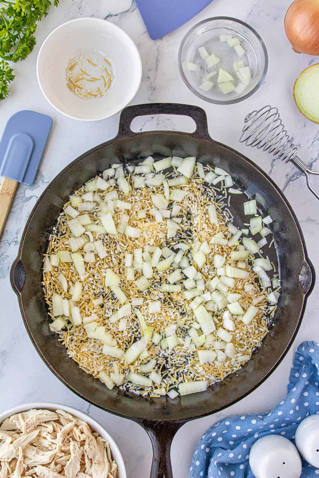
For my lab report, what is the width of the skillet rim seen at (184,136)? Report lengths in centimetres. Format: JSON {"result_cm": 30.0}
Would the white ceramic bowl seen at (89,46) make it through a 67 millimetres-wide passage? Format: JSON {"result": false}
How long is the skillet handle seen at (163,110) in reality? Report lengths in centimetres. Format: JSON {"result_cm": 9.0}
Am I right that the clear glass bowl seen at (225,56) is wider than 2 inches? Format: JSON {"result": true}
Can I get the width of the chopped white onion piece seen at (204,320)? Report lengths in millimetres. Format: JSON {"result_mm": 15}
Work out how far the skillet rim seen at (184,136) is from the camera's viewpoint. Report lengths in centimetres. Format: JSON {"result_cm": 54.0}
